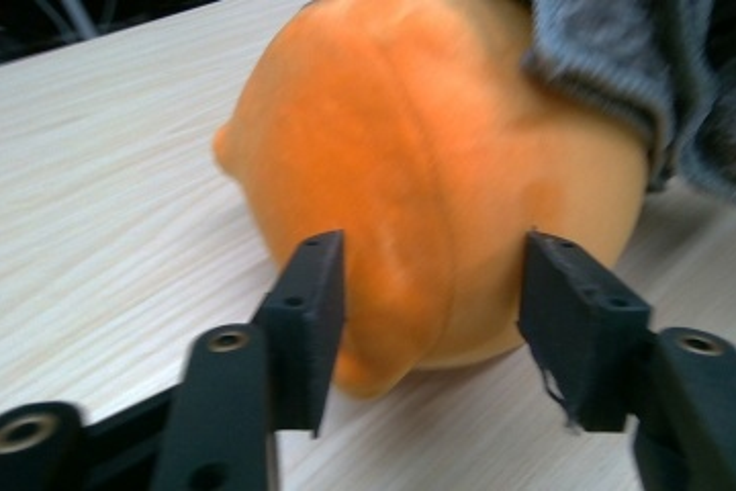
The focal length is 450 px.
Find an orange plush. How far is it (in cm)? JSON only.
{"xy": [395, 140], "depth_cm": 11.6}
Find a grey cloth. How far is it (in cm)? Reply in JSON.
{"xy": [732, 121], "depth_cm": 14.5}
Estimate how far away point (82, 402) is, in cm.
15.4
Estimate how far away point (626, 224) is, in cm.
13.5
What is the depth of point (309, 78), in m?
0.11
